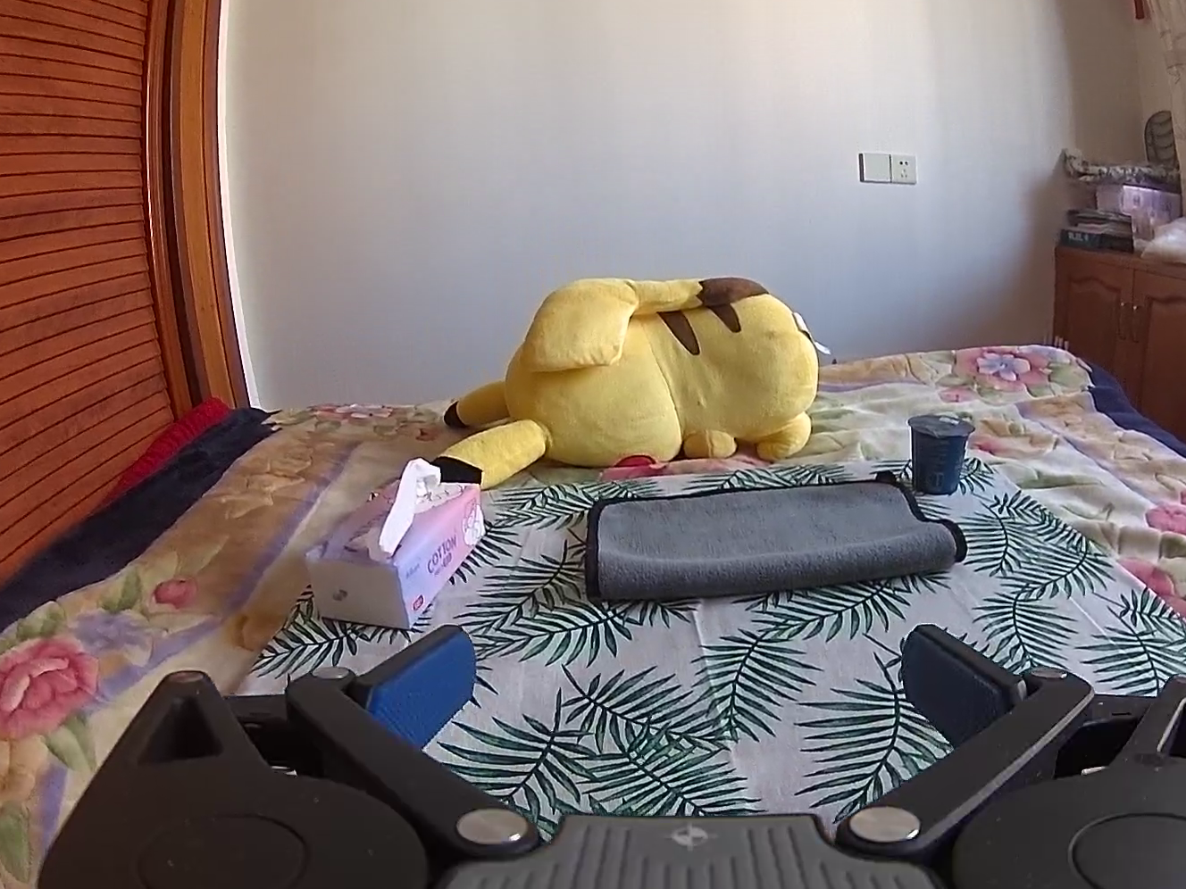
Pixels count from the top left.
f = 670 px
Operator: Stitching this image onto the right end of a panorama, would the dark blue cup sit nearer the stitch line than the far edge?
Robot: no
Operator: If the black hem and the dark blue cup got mixed up and traded places, where would the black hem sit relative to the dark blue cup afterward, right or left?
Robot: right
Operator: Suppose the black hem were placed in the yellow plush toy's spot. Would it appear smaller in the camera image than it does now?
Robot: yes
Operator: If each had a box made to fit it snugly and you swapped their boxes, which would not fit in its new box, the yellow plush toy or the dark blue cup?
Robot: the yellow plush toy
Operator: If this photo were cut into a left photo and a right photo, which one, right or left, would the tissue box located at (401, 560) mostly be missing from?
Robot: right
Operator: If a report wrongly lists one of the dark blue cup or the yellow plush toy as the larger, which one does it list?
Robot: the dark blue cup
